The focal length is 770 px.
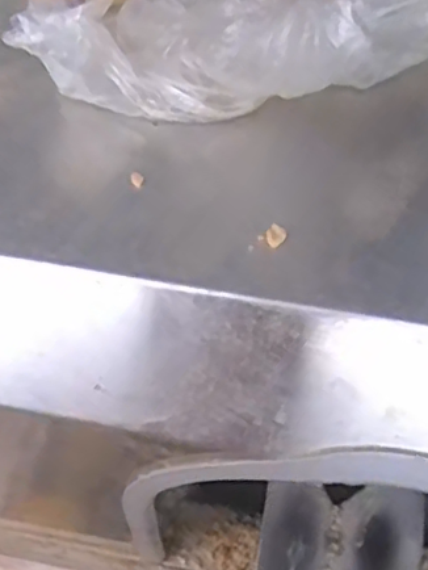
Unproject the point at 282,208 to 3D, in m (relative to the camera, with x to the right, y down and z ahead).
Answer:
(0.022, -0.024, 0.249)

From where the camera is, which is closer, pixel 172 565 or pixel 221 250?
pixel 221 250

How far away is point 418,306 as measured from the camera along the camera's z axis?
9.11 inches

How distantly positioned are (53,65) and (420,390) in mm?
153

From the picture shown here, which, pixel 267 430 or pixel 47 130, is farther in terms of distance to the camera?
pixel 47 130

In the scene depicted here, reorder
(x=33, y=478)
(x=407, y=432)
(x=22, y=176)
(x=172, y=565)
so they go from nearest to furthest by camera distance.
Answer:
(x=407, y=432) → (x=22, y=176) → (x=172, y=565) → (x=33, y=478)

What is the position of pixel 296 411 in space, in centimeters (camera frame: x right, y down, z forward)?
(2.5, 3.9, 23.7)

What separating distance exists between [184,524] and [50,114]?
245mm

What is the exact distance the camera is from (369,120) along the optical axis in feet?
0.888

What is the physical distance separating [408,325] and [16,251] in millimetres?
122

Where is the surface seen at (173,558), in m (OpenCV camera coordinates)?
(-0.022, 0.148, 0.413)

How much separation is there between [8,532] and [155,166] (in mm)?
317

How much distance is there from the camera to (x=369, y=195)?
252 millimetres

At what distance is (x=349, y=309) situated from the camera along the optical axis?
0.231m

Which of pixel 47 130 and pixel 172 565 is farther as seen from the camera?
pixel 172 565

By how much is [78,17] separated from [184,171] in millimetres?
59

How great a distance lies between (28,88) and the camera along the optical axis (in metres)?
0.281

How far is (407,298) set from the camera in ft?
0.764

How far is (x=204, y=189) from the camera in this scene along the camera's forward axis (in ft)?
0.841

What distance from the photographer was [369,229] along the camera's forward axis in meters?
0.245

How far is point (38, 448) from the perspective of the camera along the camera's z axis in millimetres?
760

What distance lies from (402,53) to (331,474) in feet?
0.472

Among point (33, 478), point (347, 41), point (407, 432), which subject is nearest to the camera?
point (347, 41)
